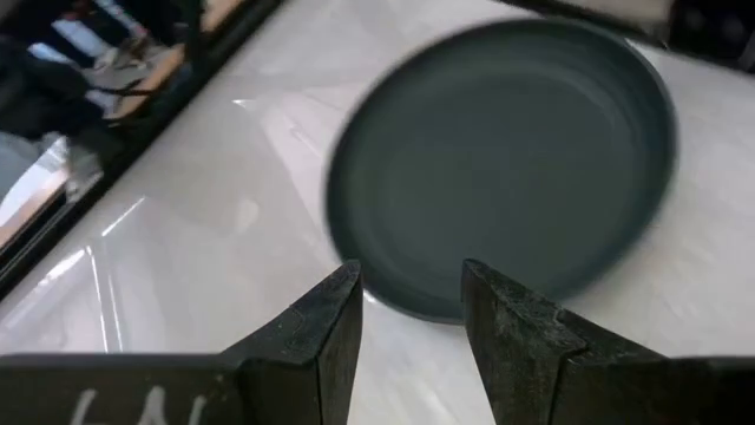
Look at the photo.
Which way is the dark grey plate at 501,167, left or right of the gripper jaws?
right
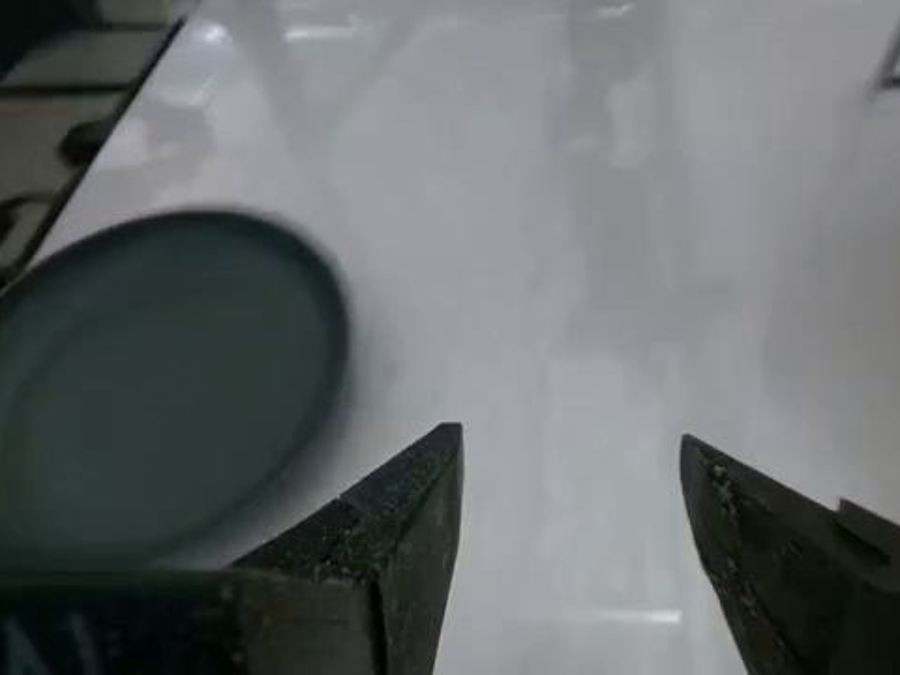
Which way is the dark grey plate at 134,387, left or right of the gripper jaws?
left
